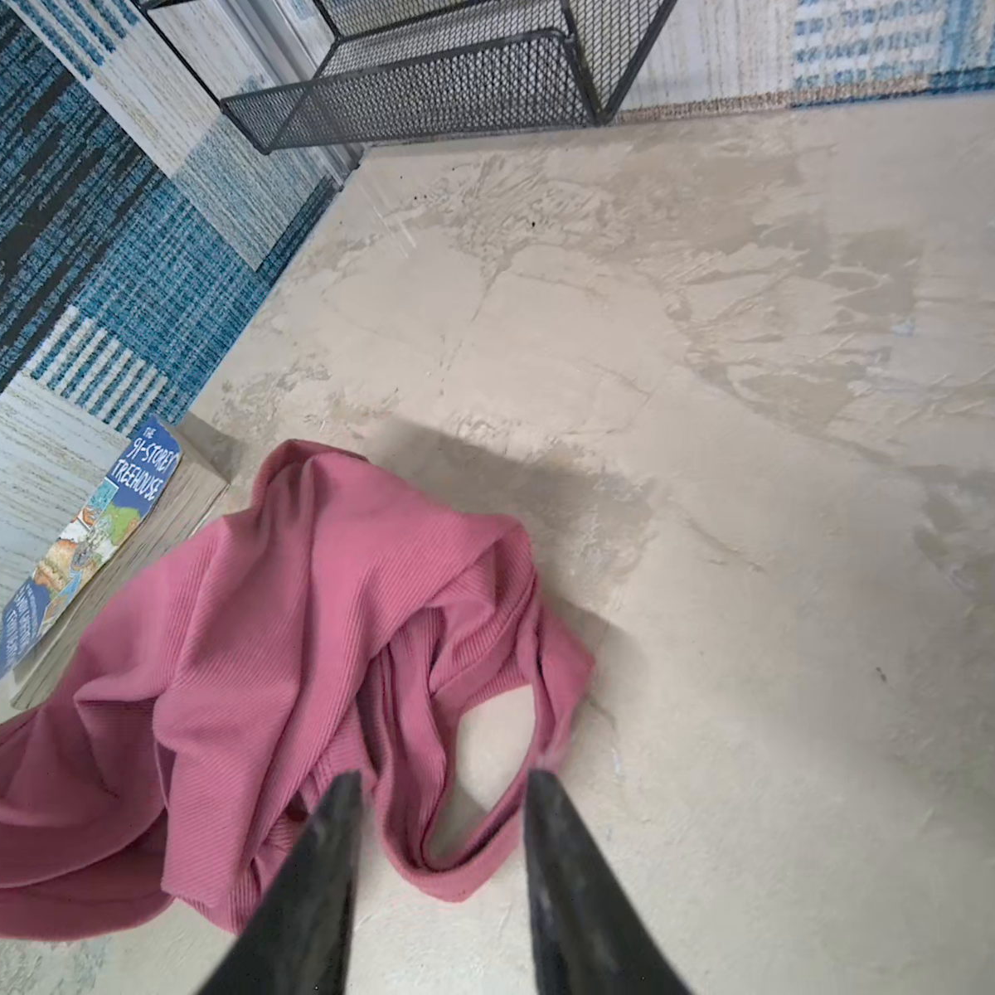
how much to nudge the hand left or right for the dusty rose-pink cloth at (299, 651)
(in inches) Count right as positive.

-2.1

In the direction the fingers point, how far is the dusty rose-pink cloth ahead of the jaws (inches)?

4.3

